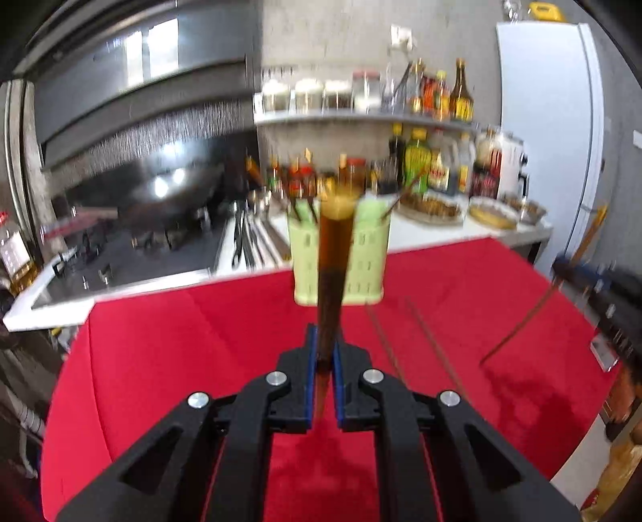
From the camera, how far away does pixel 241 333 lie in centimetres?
33.2

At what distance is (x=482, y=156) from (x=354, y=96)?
50.5 centimetres

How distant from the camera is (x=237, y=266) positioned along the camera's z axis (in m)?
0.482

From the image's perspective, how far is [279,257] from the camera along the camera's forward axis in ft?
1.647

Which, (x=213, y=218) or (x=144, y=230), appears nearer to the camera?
(x=144, y=230)

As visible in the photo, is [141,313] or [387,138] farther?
[387,138]

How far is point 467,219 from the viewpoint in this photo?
2.139 feet

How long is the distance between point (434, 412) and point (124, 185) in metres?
0.988

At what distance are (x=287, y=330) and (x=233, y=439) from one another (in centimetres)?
29.4

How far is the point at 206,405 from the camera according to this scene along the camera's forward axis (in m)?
0.058

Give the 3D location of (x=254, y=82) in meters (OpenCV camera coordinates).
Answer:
(-0.202, -0.580, 0.582)

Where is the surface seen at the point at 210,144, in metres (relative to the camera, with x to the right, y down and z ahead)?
(-0.353, -0.402, 0.661)

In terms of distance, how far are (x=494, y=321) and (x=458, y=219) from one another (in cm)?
36.6

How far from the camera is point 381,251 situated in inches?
13.23

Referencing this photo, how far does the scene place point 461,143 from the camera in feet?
2.490

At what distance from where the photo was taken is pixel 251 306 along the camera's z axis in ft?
1.246

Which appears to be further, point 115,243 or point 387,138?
point 387,138

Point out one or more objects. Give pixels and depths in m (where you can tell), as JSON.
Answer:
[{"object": "white fridge", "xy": [546, 133]}, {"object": "pale green perforated utensil holder", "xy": [363, 257], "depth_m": 0.337}, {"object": "brown chopstick", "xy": [333, 277]}]
